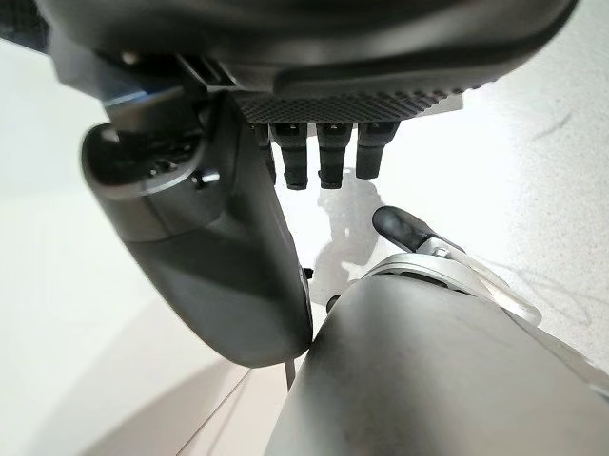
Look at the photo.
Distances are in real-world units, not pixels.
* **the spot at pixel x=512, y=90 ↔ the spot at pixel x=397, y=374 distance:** 73.2 centimetres.
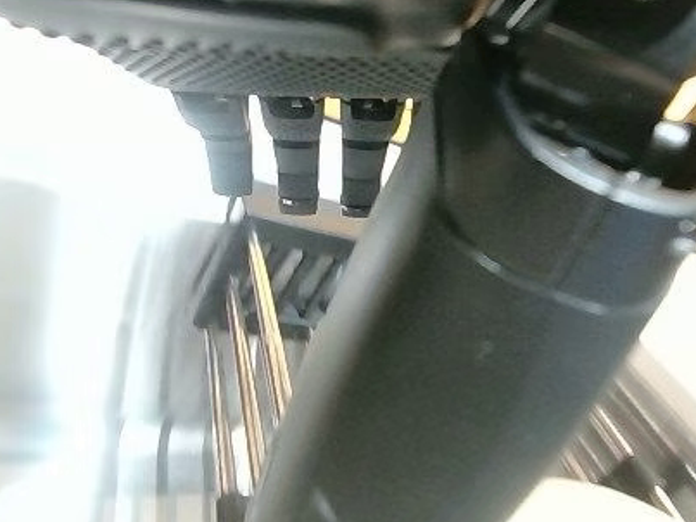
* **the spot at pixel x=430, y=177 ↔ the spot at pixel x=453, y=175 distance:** 0.3 centimetres.
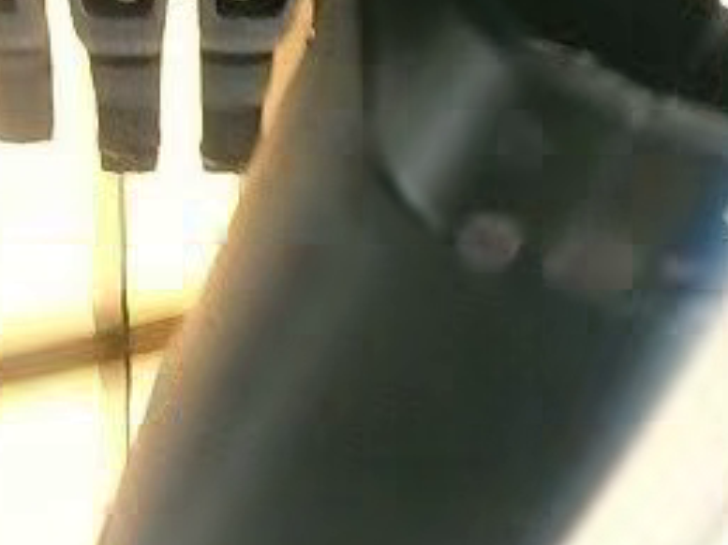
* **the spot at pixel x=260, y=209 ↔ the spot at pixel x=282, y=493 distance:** 2.4 centimetres.
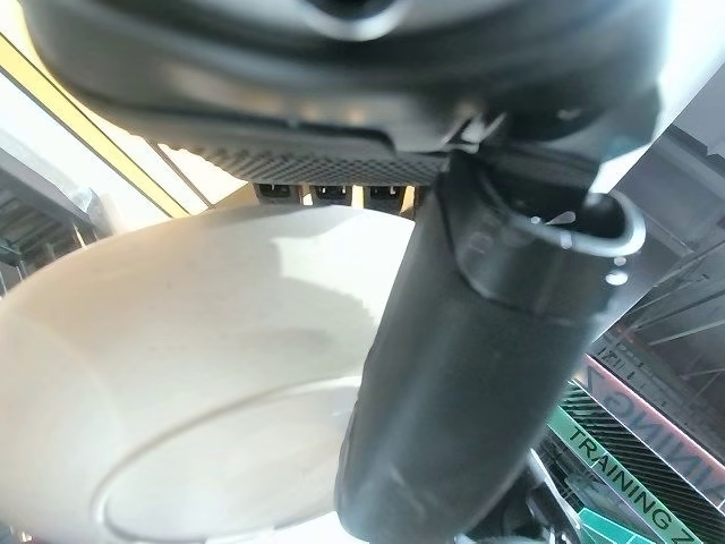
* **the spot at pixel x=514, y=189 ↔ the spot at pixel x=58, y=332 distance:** 12.7 centimetres.
